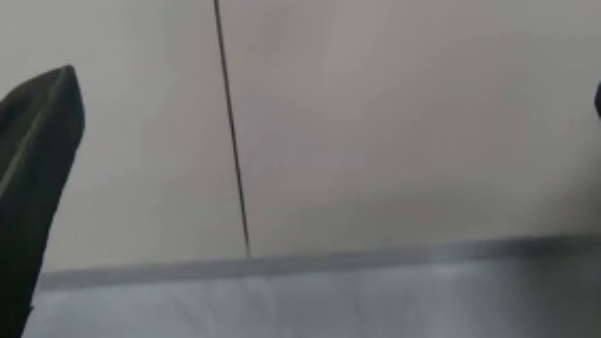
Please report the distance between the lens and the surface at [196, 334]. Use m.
0.818 metres
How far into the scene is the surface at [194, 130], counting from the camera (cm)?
60.1 centimetres
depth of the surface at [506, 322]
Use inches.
32.4 inches
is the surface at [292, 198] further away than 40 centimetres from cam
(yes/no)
yes
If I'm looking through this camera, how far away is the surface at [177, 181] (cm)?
64.7 centimetres
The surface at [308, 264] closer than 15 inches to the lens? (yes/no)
no
